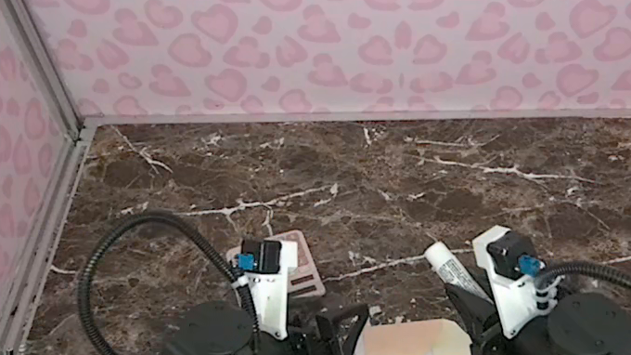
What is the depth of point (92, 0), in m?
1.089
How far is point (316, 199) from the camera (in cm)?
112.0
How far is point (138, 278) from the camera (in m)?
1.028
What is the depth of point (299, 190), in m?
1.136
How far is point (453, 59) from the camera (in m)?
1.176
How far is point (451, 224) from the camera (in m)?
1.091
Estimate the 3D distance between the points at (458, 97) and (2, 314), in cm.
81.9
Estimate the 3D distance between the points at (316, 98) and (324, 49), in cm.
11.4
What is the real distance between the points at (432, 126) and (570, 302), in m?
0.716
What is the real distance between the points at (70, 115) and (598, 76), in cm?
93.6
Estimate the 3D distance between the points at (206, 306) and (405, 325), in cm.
45.8
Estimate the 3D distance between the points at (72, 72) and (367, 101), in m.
0.513
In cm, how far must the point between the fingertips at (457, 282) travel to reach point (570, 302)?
18.7
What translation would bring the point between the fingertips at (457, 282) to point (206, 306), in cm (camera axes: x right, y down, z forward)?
-22.4, -0.1, -13.7
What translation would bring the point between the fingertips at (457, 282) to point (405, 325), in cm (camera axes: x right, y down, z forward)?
-3.9, 10.2, 26.9
